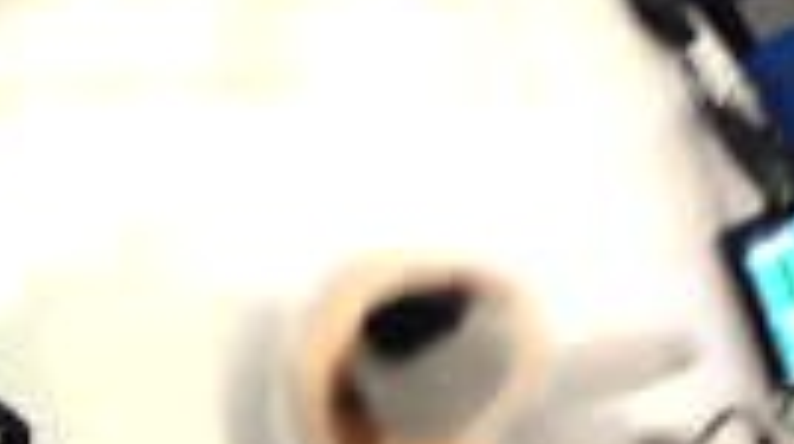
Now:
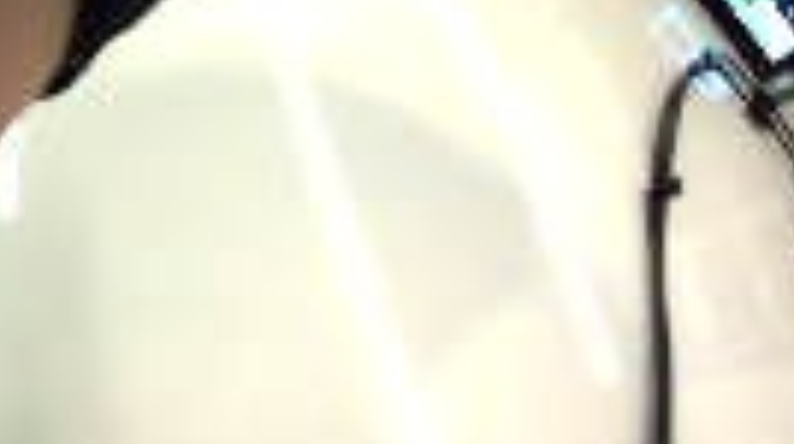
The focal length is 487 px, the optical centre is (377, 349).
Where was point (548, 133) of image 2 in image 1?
out of view
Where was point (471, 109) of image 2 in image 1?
out of view
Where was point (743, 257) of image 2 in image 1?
out of view
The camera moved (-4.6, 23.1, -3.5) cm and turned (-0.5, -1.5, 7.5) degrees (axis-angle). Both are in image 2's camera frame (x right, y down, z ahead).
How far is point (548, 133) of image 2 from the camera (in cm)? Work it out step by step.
Same point in image 1: out of view, so can't triangulate
Depth by eye ~ 18.8 cm
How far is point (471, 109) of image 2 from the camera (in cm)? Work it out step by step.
Same point in image 1: out of view, so can't triangulate
Depth by eye ~ 17.8 cm
